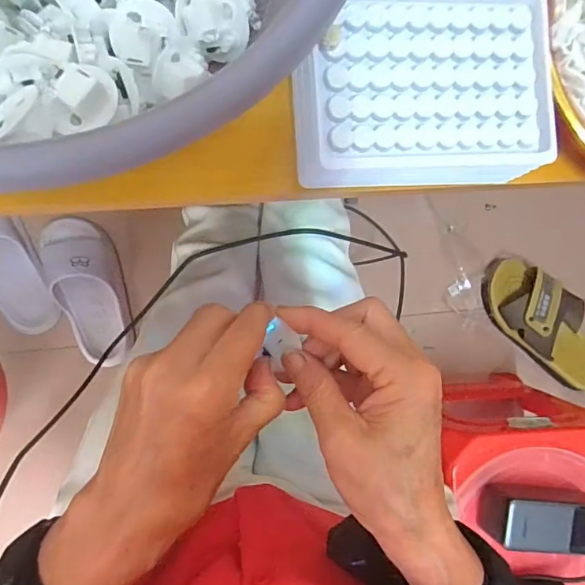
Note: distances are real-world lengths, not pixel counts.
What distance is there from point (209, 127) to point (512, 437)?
532 mm

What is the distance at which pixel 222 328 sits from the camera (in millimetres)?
229

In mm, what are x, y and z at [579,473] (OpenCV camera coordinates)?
(331, 209, 555)

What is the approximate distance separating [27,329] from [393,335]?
0.651 meters

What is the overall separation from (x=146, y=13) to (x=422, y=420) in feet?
0.745

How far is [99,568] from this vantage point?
20.5 centimetres

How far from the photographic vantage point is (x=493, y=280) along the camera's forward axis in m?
0.826

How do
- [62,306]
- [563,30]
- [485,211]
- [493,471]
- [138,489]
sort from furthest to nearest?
[485,211], [62,306], [493,471], [563,30], [138,489]

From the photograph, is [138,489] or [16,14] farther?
[16,14]

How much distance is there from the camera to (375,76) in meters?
0.256

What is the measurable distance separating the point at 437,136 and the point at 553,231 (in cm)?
70.1

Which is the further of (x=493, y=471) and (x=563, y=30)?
(x=493, y=471)

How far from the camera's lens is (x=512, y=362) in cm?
83.8

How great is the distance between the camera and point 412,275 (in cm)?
82.5

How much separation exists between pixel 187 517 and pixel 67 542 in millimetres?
55

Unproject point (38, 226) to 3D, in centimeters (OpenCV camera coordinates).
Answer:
(-38.7, -9.9, 73.2)

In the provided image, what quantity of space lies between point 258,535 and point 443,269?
63.7cm

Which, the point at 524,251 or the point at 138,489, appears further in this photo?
the point at 524,251

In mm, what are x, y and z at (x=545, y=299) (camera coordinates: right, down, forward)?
(413, 14, 798)

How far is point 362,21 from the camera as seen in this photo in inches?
10.06

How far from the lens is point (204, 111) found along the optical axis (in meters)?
0.168

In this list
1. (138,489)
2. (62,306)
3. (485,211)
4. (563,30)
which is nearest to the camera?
(138,489)

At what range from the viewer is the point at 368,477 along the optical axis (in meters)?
0.213
